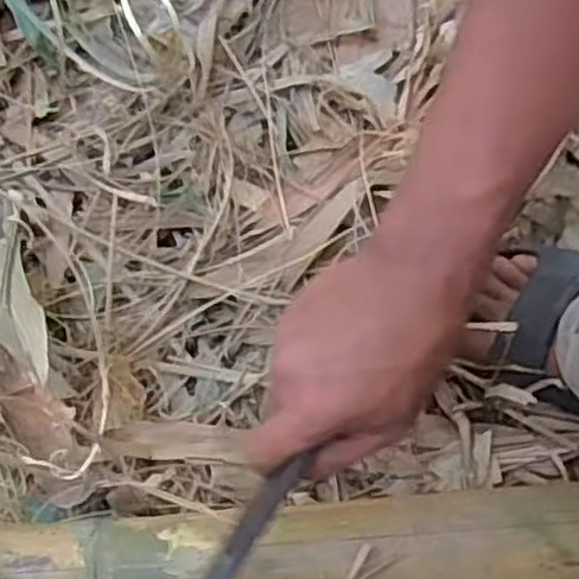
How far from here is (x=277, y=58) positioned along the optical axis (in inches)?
24.47

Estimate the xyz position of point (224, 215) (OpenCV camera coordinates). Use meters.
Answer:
(-0.046, -0.050, 0.575)

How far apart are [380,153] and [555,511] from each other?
0.807ft

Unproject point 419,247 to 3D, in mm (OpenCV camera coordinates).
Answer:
(60, -18, 391)

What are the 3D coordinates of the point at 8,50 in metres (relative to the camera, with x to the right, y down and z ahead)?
(-0.209, -0.175, 0.619)

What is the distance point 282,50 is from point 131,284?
8.26 inches

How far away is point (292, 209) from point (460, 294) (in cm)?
20.8

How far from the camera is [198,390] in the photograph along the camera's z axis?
1.779 feet

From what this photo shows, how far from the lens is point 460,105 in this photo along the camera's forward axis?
38.6cm

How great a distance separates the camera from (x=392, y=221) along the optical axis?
15.97 inches

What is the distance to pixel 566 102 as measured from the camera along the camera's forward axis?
0.38 m

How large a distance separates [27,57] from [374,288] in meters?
0.36

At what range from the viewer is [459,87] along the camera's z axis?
38.7cm

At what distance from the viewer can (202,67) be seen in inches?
23.56

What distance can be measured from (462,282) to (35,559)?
0.27 meters

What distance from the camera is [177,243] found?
1.938 ft

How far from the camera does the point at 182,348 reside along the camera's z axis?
1.834ft

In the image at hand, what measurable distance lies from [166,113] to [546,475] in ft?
1.20
